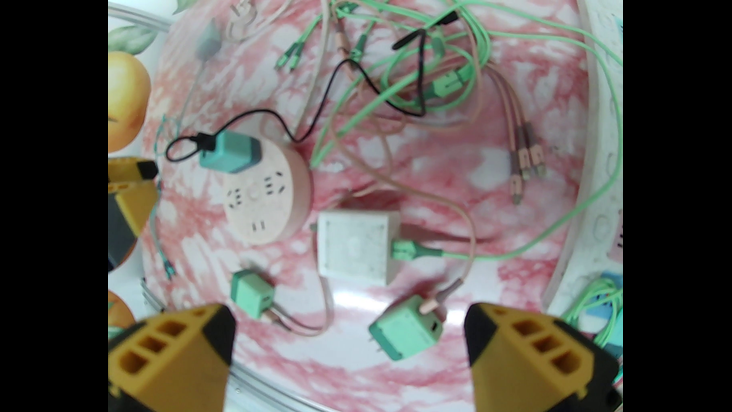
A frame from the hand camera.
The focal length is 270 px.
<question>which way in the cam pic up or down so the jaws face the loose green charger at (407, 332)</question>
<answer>Down</answer>
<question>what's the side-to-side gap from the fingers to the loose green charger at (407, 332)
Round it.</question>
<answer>4 cm right</answer>
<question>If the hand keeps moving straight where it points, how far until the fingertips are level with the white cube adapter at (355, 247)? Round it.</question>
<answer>9 cm</answer>
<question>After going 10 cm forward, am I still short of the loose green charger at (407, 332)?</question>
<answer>No</answer>
